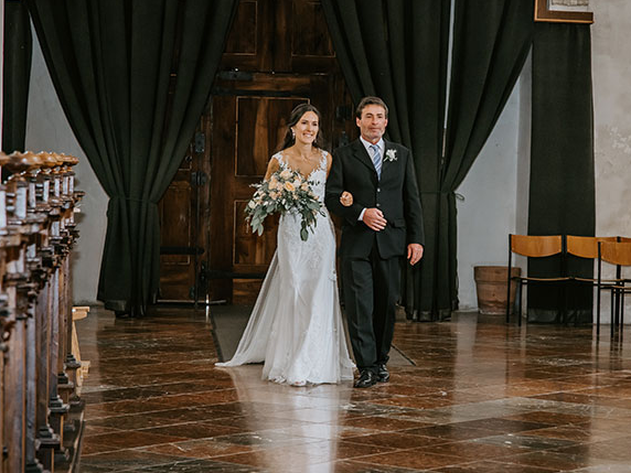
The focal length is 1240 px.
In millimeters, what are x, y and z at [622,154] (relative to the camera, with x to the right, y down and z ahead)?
(2589, -688, 10286)

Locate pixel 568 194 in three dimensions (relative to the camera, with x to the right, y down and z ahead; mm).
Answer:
(2097, -347, 10137)

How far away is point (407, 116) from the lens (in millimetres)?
10221

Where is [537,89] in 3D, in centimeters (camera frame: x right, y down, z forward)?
(184, -121, 1013)

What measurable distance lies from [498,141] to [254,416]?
5670mm

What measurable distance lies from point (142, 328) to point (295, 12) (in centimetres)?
323

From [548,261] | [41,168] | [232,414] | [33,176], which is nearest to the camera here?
[33,176]

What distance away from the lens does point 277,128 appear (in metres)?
10.8

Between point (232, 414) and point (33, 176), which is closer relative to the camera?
point (33, 176)

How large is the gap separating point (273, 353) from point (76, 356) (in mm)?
1166

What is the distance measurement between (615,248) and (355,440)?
4.93 meters

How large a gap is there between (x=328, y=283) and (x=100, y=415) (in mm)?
1681

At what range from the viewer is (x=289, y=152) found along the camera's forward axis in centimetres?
730

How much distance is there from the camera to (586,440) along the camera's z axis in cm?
525

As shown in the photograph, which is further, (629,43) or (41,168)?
(629,43)

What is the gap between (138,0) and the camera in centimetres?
1002

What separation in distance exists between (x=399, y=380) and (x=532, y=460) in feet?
6.99

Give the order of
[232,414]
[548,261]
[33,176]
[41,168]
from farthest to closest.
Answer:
1. [548,261]
2. [232,414]
3. [41,168]
4. [33,176]

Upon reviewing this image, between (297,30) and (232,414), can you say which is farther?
(297,30)

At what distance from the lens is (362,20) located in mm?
10179

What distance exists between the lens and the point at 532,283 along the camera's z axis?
397 inches

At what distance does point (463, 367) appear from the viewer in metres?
7.50

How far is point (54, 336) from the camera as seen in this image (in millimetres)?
4454
